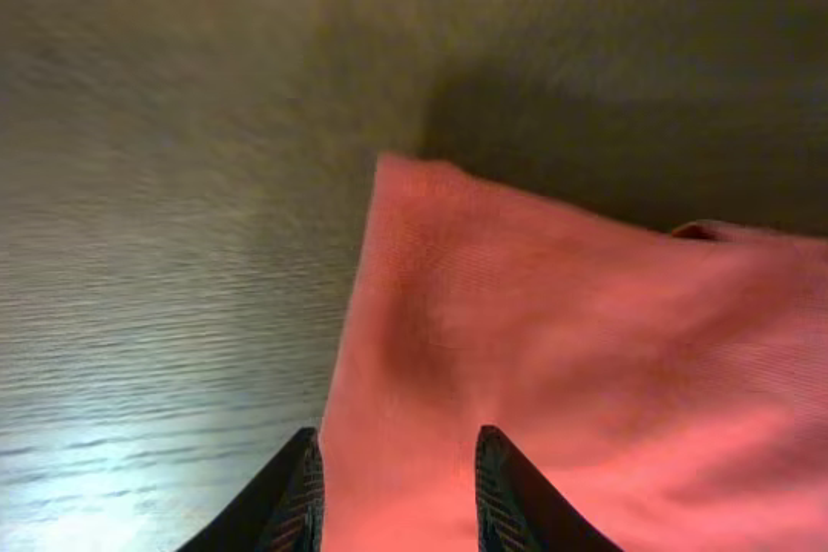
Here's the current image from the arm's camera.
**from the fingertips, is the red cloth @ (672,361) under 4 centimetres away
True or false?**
False.

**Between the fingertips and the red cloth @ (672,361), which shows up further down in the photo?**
The fingertips.

